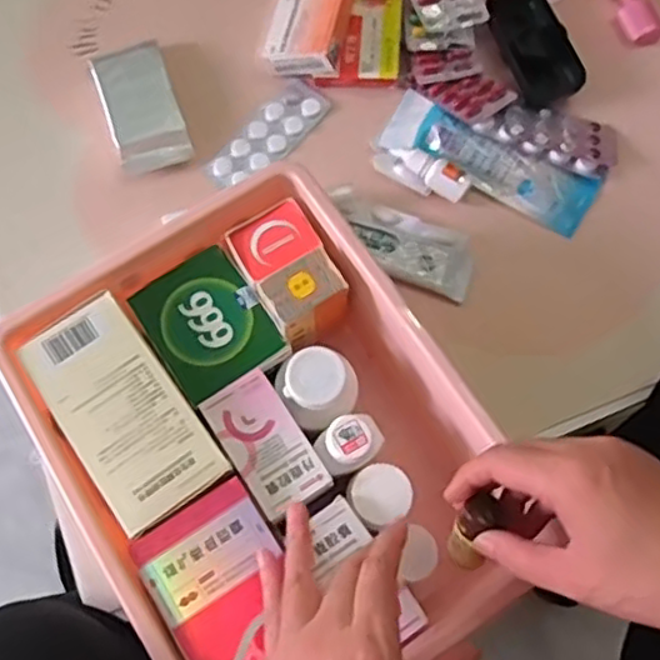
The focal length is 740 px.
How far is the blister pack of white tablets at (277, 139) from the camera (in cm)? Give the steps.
Endpoints: (317, 89), (218, 187)
Actual size ≈ 11.6 cm
Size in pixels = √((317 - 218)² + (187 - 89)²) = 139 px
Distance = focal length · actual size / size in pixels = 740 · 11.6 / 139 = 61.8 cm
